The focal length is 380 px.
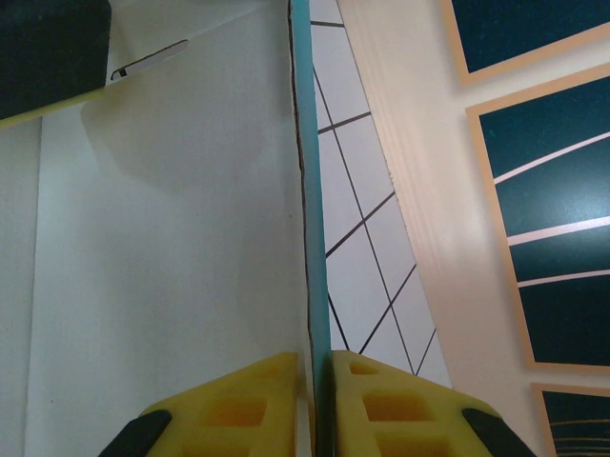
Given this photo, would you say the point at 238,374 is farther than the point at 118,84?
No

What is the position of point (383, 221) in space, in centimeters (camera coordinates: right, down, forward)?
(8.9, -1.3, 42.7)

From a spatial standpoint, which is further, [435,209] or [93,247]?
[435,209]

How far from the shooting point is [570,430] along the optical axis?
468 mm

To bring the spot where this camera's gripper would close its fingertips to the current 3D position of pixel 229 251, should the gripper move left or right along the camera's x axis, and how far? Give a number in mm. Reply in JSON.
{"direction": "left", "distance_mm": 24}

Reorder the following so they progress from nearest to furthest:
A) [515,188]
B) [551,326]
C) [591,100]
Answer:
[591,100] < [515,188] < [551,326]

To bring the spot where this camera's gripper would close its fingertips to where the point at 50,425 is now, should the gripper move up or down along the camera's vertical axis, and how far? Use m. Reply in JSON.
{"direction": "down", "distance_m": 0.037}

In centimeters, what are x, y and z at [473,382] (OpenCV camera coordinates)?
(23.1, 20.6, 51.3)

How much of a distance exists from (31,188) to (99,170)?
40 mm

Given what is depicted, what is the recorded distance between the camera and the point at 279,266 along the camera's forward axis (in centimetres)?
10.1

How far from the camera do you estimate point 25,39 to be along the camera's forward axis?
9.0cm

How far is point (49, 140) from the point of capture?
153 mm

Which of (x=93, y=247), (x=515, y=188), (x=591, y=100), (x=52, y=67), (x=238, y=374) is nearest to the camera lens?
(x=238, y=374)

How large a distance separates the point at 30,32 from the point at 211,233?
65 millimetres

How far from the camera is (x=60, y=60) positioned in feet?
0.32

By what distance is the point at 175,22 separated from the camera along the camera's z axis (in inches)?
4.88

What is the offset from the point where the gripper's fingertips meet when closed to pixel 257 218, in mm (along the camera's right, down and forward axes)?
(-15, -38, 11)

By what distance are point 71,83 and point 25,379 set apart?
0.11 meters

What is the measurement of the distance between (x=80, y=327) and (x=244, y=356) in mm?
71

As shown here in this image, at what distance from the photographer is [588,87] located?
334 mm

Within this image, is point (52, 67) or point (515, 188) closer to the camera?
point (52, 67)

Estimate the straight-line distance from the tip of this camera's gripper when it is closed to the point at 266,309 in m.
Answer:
0.02

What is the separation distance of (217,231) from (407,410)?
0.07 m

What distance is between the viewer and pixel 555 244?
1.300ft

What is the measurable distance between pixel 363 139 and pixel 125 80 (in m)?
0.32

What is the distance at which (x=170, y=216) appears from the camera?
0.12 m

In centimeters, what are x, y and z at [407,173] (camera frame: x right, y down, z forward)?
(12.2, -7.0, 44.8)
